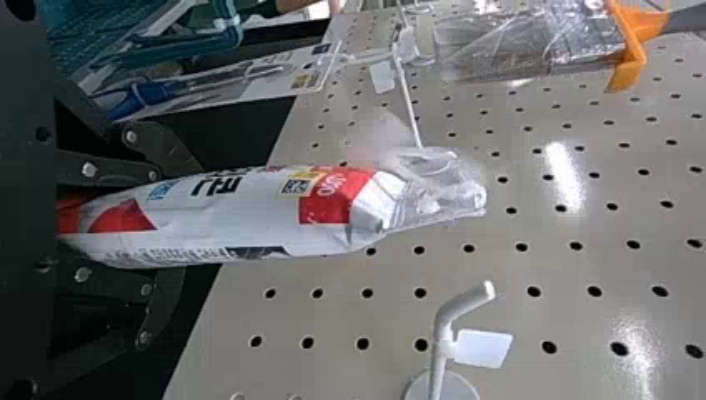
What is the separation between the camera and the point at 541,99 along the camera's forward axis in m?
0.306

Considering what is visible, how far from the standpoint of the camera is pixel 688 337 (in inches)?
6.25

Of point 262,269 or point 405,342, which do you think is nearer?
point 405,342

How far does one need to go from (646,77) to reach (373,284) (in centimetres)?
29.5

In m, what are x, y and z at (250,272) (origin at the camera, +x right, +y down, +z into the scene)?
(-0.068, 0.046, 0.226)

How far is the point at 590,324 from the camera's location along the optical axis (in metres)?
0.169

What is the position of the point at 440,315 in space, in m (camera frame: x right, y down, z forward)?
(0.020, 0.029, 0.088)

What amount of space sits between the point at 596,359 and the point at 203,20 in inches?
17.27

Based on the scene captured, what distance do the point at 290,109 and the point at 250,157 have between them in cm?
8.4

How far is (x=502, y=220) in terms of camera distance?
0.725ft

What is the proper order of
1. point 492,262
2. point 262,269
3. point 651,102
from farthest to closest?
1. point 651,102
2. point 262,269
3. point 492,262

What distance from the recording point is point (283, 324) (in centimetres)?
19.6

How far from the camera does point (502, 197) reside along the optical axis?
23.5 centimetres

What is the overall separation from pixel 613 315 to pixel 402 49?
0.182m

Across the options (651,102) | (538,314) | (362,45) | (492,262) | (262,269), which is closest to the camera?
(538,314)

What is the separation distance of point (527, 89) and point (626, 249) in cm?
17.9

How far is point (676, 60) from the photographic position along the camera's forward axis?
1.034ft

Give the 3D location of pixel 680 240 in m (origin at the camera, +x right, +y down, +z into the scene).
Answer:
(0.172, 0.023, 0.192)

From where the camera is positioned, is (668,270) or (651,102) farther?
(651,102)

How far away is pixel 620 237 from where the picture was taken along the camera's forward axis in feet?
0.654

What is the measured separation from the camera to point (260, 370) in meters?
0.180

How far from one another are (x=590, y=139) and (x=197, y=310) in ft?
0.949

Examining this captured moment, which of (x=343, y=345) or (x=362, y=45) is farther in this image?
(x=362, y=45)
